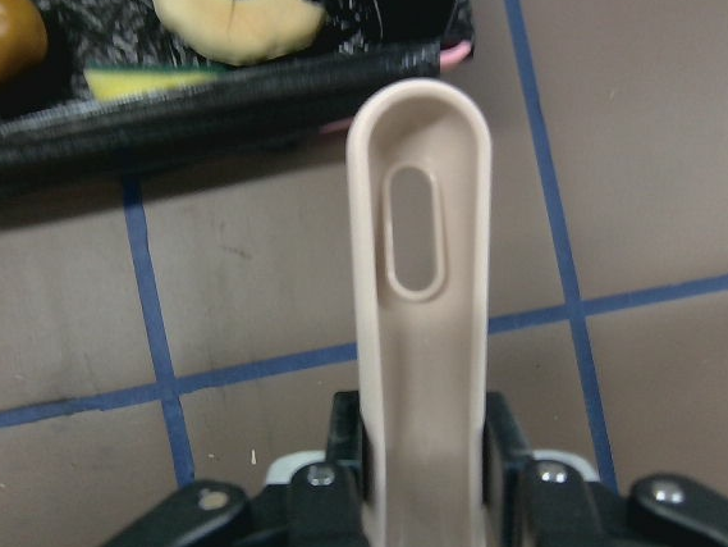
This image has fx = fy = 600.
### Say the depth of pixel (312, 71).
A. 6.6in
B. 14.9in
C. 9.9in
C.

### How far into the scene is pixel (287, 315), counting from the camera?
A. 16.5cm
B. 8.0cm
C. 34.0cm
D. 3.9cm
C.

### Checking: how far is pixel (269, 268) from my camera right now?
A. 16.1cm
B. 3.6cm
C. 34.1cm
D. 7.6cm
C.

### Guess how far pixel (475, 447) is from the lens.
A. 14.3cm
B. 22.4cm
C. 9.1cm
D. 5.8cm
A.

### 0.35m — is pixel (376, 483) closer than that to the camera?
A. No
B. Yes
B.

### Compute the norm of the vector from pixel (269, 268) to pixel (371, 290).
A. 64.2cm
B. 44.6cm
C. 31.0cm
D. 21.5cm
D.

